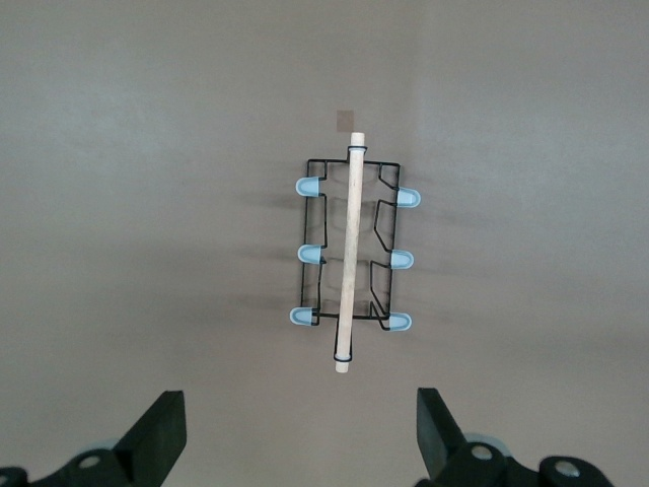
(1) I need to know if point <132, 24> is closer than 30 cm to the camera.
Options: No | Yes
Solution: No
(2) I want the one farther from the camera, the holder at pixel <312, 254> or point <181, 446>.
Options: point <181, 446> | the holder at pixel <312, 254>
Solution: the holder at pixel <312, 254>
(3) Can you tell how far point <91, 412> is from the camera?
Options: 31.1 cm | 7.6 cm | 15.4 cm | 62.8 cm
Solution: 62.8 cm
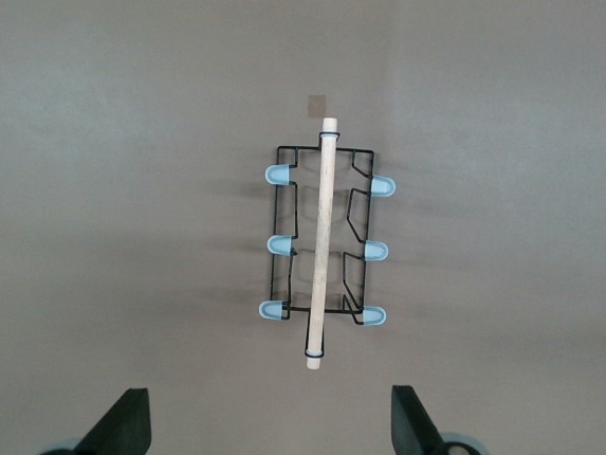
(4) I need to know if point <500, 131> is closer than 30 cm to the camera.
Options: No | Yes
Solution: No
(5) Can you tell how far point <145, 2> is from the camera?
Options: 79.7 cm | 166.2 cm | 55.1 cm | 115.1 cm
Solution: 55.1 cm
